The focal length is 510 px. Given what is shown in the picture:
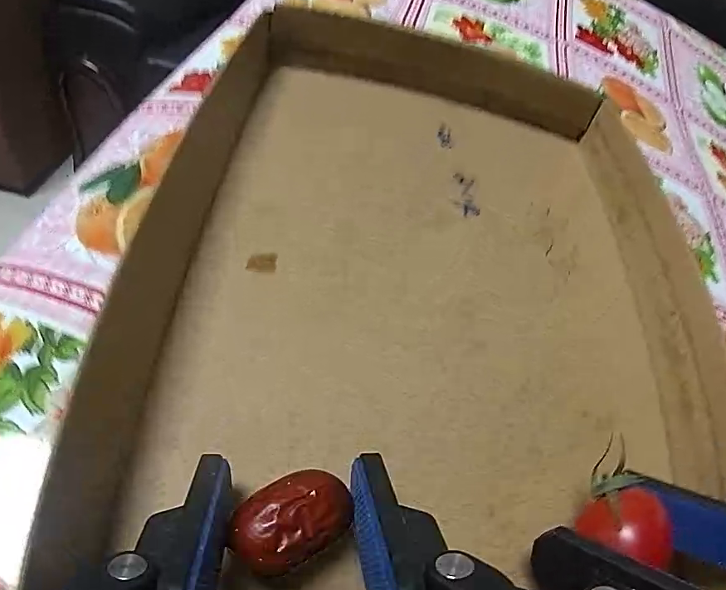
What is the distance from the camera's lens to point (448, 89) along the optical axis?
283 millimetres

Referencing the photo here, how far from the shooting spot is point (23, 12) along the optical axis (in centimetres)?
86.8

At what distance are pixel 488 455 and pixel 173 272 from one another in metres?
0.12

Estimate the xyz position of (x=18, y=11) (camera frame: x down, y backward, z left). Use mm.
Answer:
(-686, -850, 753)

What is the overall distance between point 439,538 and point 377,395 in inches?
2.87

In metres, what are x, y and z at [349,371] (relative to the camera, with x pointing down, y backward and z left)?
(0.024, -0.160, 0.004)

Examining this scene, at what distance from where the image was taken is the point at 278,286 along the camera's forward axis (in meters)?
0.17

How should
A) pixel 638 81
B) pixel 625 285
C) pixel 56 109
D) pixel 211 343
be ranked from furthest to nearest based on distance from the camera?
pixel 56 109 → pixel 638 81 → pixel 625 285 → pixel 211 343

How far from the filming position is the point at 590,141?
279 millimetres

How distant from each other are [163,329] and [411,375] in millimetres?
80

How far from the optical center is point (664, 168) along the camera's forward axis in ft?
1.03

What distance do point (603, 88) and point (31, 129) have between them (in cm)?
130.6

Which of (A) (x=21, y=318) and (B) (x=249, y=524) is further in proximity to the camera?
(A) (x=21, y=318)

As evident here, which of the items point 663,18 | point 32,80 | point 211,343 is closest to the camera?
point 211,343

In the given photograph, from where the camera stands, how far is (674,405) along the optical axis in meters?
0.18

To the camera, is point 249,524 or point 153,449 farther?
point 153,449

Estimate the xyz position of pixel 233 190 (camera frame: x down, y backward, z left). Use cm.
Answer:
(-4.3, -19.9, 5.1)

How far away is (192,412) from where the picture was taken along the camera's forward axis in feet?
0.46

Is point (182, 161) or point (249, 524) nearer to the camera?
point (249, 524)

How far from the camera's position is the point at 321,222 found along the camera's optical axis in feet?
0.65

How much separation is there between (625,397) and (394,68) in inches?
8.35

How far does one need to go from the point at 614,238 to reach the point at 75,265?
0.810ft

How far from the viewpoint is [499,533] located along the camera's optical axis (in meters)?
0.14
